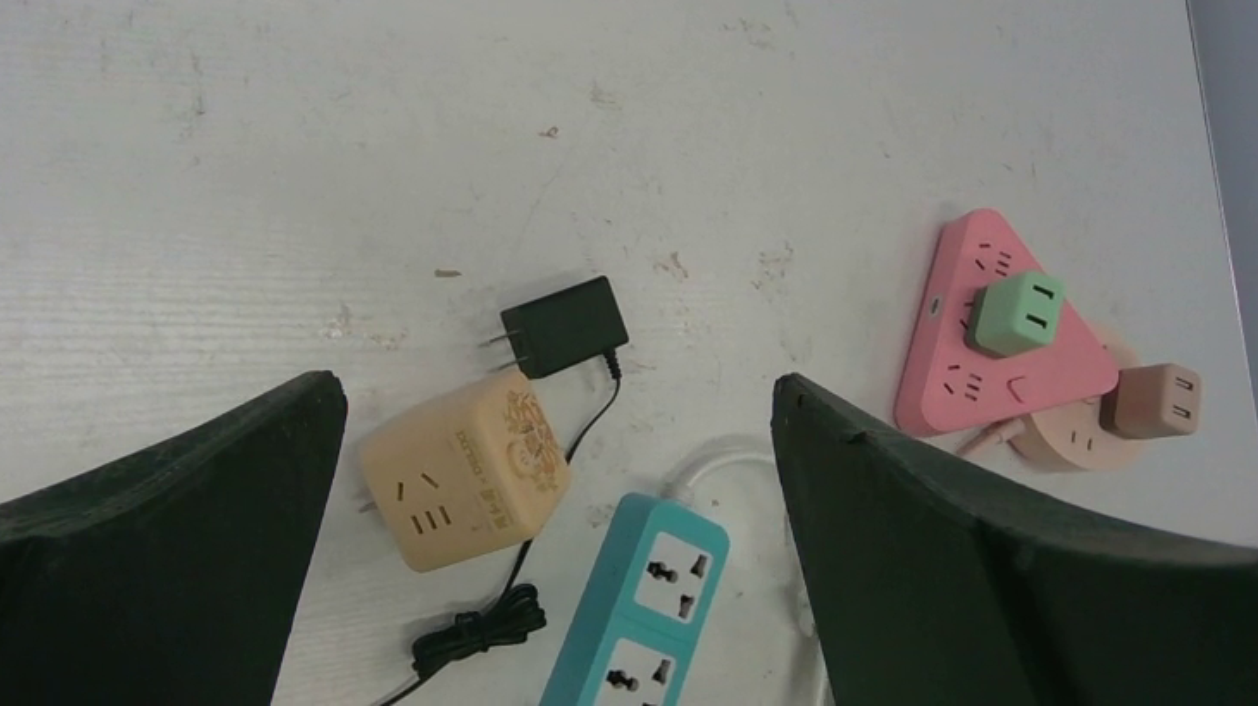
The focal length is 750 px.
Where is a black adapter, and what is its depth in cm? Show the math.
Position in the image: (566, 328)
Endpoints: (511, 350), (618, 312)
Size in pixels = √((618 − 511)² + (350 − 312)²) = 114 px
Actual size ≈ 5.5 cm
Depth = focal length × actual size / size in pixels = 750 × 5.5 / 114 = 36.2 cm
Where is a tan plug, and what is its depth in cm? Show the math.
Position in the image: (464, 469)
Endpoints: (379, 512), (553, 438)
Size in pixels = √((553 − 379)² + (512 − 438)²) = 189 px
Actual size ≈ 7.3 cm
Depth = focal length × actual size / size in pixels = 750 × 7.3 / 189 = 29.0 cm
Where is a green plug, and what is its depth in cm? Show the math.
Position in the image: (1017, 305)
Endpoints: (1005, 358), (1026, 272)
Size in pixels = √((1026 − 1005)² + (358 − 272)²) = 89 px
Actual size ≈ 5.0 cm
Depth = focal length × actual size / size in pixels = 750 × 5.0 / 89 = 42.1 cm
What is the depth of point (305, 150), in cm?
32.8
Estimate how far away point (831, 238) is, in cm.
45.4
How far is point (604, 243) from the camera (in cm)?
38.6
